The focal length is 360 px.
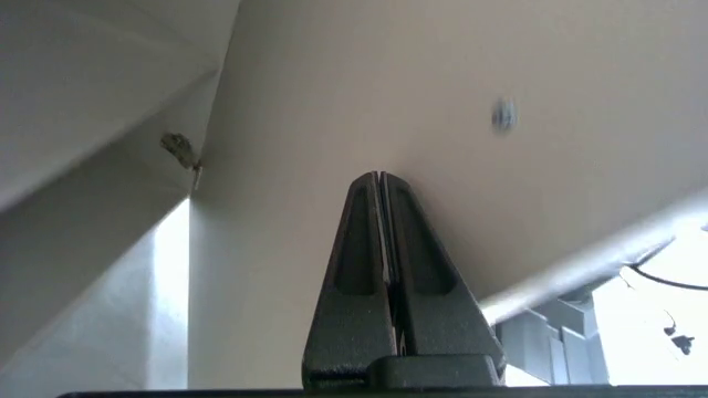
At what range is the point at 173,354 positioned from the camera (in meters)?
0.593

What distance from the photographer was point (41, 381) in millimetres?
492

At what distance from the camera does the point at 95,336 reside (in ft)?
1.768

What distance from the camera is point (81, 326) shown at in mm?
533

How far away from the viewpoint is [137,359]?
564 mm
